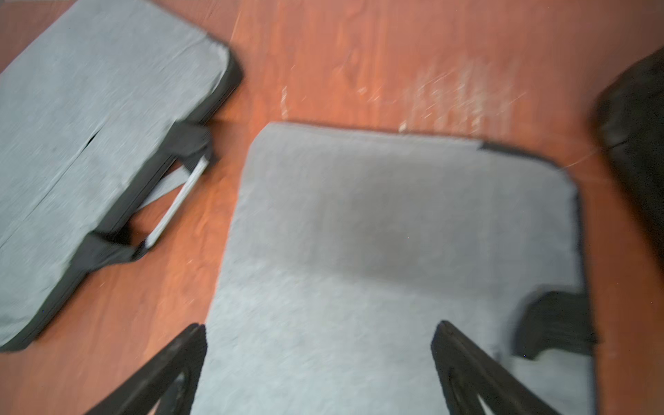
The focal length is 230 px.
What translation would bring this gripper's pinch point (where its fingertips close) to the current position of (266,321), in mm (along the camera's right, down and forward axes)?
(-52, 46, 112)

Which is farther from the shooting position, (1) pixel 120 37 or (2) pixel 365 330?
(1) pixel 120 37

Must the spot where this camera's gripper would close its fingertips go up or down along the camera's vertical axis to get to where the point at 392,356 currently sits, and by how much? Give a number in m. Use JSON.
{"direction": "down", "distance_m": 0.062}

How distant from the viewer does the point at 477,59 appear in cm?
26.5

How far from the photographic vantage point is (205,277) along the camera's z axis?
243 millimetres

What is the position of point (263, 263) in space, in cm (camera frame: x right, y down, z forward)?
(-5.9, 5.2, 22.3)

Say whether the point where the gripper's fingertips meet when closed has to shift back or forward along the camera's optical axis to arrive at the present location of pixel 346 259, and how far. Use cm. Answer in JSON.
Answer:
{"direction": "forward", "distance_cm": 11.3}

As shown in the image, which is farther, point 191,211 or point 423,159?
point 191,211

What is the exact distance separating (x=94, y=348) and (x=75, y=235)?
113mm

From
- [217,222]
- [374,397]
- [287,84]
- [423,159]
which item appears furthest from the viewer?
[287,84]

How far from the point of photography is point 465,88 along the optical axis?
0.257 meters

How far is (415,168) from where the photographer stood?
0.223m

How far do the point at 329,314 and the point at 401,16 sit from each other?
13.35 inches

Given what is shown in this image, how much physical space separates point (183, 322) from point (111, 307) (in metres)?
0.089

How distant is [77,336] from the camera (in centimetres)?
25.0

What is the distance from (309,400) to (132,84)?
37.7 cm

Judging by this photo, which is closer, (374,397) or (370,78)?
(374,397)

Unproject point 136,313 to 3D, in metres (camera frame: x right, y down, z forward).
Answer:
(-0.200, 0.107, 0.247)

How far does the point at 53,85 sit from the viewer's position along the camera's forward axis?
0.299 m

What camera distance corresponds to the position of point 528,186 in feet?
0.678

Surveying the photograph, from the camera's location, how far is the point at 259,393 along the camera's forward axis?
0.192 m

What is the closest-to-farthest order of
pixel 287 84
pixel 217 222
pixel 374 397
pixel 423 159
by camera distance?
pixel 374 397 → pixel 423 159 → pixel 217 222 → pixel 287 84

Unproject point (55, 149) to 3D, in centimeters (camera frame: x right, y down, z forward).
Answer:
(-31.8, -6.2, 27.4)

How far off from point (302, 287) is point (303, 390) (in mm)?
73

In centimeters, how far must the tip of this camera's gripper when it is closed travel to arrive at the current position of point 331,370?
11.8

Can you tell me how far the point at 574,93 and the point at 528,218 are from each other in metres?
0.150

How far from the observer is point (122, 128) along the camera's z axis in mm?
270
